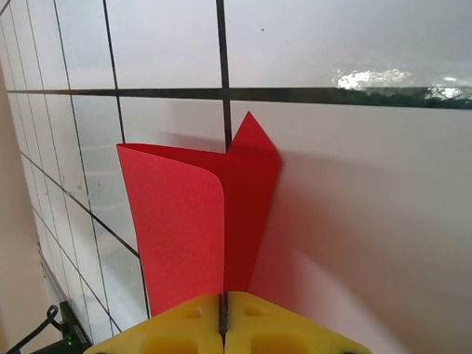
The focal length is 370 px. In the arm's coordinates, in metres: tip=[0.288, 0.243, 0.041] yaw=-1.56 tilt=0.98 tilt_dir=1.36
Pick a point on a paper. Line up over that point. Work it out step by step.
Paper: pixel (200, 202)
Going straight down, the gripper lands at: (305, 276)
Offset right in the image: about -0.029 m
Offset up in the image: about 0.019 m
Image right, in the arm's axes = (cos(yaw), sin(yaw)) = (cos(-1.56), sin(-1.56)) = (0.011, -1.000)
Image up, in the arm's axes = (-sin(yaw), cos(yaw)) = (1.000, 0.011)
Move = offset right * image right + offset up * image up = -0.029 * (0.011, -1.000) + 0.019 * (1.000, 0.011) = (0.019, 0.029) m
New position = tip + move = (0.288, 0.243) + (0.019, 0.029) = (0.307, 0.272) m
Distance to move = sqrt(0.019^2 + 0.029^2) = 0.035 m
Lined up to begin with (within 0.02 m)? 0.035 >= 0.02, so no
